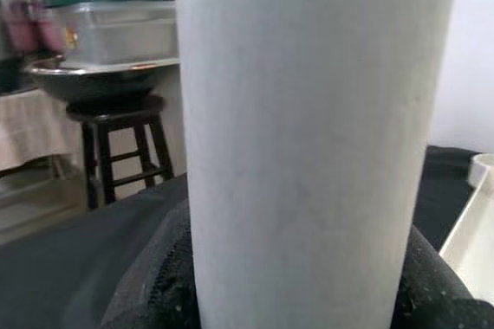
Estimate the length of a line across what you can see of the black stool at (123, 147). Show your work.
Real size ≈ 21.5 cm
Edge pixels: (83, 156), (165, 138)
Size in the image = √((165 − 83)² + (156 − 138)²) = 84 px
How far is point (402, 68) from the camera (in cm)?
4.8
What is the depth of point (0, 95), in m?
0.843
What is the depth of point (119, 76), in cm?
77.8
